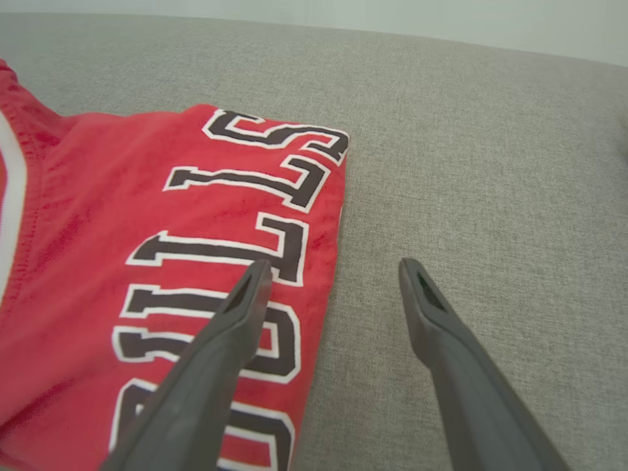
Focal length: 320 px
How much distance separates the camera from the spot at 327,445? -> 12.0 cm
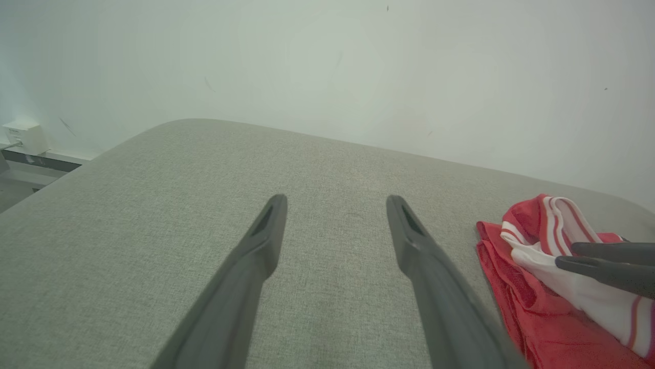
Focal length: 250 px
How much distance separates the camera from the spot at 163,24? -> 54.4 cm
